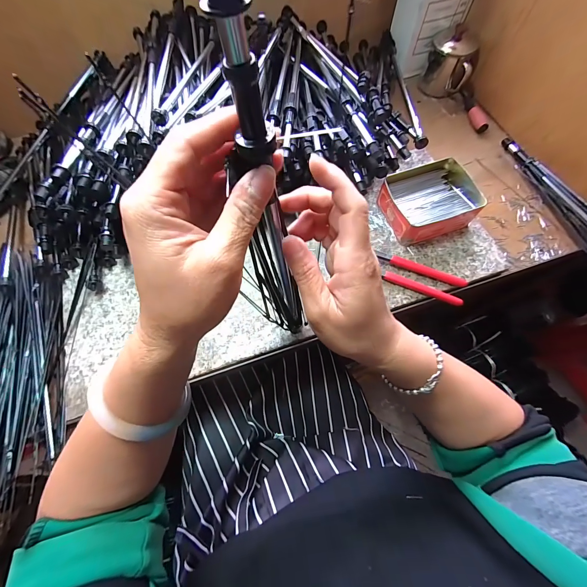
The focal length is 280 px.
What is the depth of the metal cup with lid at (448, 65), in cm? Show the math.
Edge pixels: (463, 24), (437, 98)
True size ~ 15.1 cm
Apparent size = sqrt((463 - 437)**2 + (98 - 24)**2) = 78 px
Distance = focal length * true size / apparent size = 280 * 15.1 / 78 = 54.2 cm
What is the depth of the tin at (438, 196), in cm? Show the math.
Edge pixels: (384, 216), (475, 184)
True size ~ 14.5 cm
Apparent size = sqrt((475 - 384)**2 + (216 - 184)**2) = 96 px
Distance = focal length * true size / apparent size = 280 * 14.5 / 96 = 42.3 cm
